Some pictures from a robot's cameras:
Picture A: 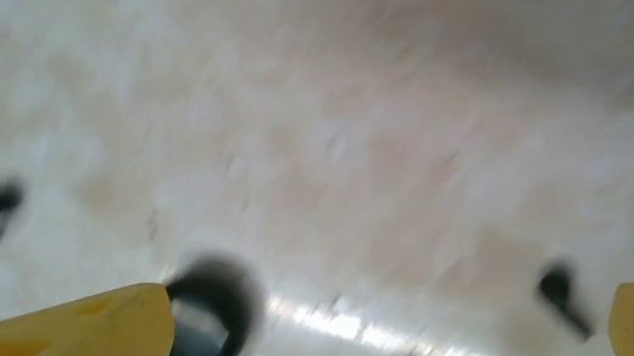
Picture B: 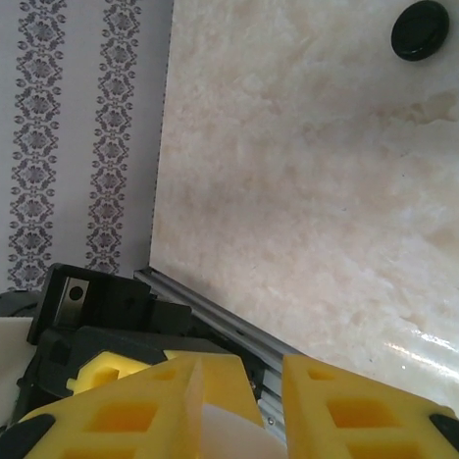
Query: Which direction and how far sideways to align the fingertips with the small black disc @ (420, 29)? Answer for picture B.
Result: 15.6cm right.
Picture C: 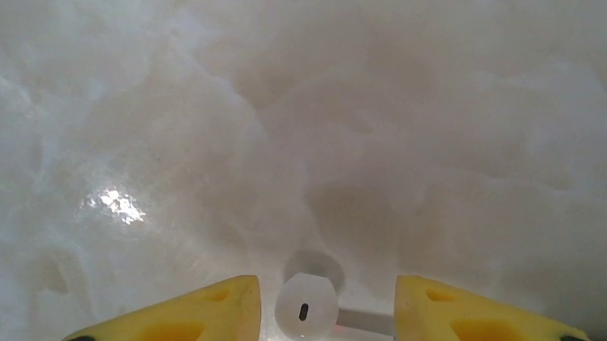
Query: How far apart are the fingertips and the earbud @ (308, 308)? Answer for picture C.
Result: Roughly 0.7cm.
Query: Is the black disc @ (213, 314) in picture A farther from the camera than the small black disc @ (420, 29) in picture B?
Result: No.
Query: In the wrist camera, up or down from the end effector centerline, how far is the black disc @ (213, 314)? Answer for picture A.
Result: 10.6cm down.
